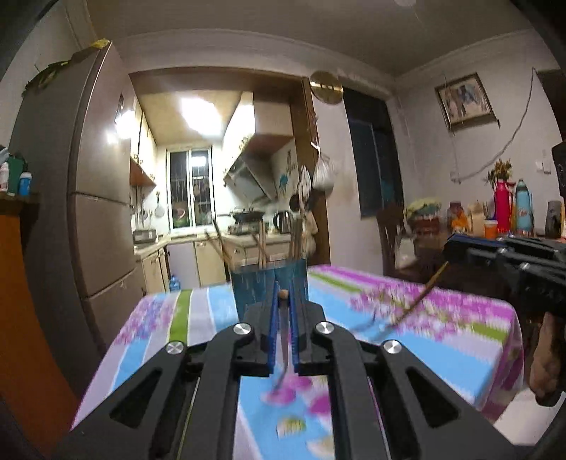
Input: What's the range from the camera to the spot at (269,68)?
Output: The range from the camera to the spot at (269,68) is 1.4 m.
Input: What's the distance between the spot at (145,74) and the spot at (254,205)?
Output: The segment joining the spot at (145,74) and the spot at (254,205) has a length of 2.2 m.
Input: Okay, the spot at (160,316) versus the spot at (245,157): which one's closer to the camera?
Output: Comparing the spot at (160,316) and the spot at (245,157), the smaller distance from the camera belongs to the spot at (160,316).
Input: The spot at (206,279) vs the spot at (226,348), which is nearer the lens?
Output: When the spot at (206,279) and the spot at (226,348) are compared by distance to the camera, the closer is the spot at (226,348).
